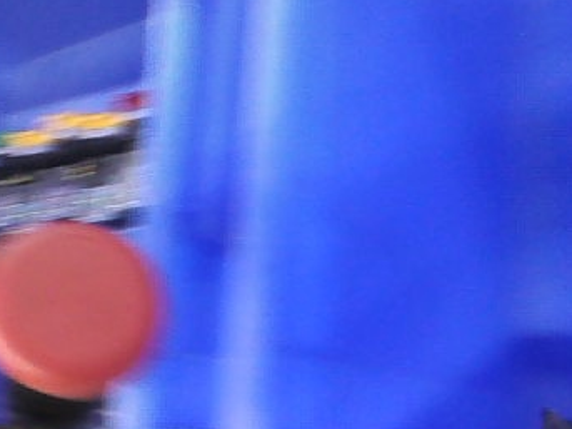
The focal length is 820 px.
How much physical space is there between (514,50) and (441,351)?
135mm

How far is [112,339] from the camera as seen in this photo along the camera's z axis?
0.167 m

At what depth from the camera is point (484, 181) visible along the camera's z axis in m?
0.321

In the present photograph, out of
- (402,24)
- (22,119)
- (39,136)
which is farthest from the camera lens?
(22,119)

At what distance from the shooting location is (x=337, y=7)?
0.263 metres

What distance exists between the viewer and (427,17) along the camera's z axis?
0.983 ft

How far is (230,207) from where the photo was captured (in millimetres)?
292

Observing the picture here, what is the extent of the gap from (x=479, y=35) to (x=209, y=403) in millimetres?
174

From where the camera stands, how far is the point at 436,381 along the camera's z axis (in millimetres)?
285

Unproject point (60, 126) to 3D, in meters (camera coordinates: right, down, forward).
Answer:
(-0.166, -0.065, 0.607)

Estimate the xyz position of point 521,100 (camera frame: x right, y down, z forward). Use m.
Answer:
(0.097, -0.047, 0.348)

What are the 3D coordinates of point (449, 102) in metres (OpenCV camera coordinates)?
(0.060, -0.041, 0.305)

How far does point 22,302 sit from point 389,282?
0.448ft

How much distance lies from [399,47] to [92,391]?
170 millimetres

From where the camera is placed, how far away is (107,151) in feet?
1.876

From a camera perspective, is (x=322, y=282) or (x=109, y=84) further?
(x=109, y=84)

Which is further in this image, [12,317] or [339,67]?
[339,67]

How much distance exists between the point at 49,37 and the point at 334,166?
463mm

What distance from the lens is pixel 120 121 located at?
1.846 feet

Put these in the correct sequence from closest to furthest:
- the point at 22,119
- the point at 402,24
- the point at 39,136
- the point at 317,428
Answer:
the point at 317,428 → the point at 402,24 → the point at 39,136 → the point at 22,119

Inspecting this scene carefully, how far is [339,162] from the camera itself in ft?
0.841

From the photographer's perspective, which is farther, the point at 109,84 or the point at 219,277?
the point at 109,84

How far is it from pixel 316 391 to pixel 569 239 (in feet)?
0.556
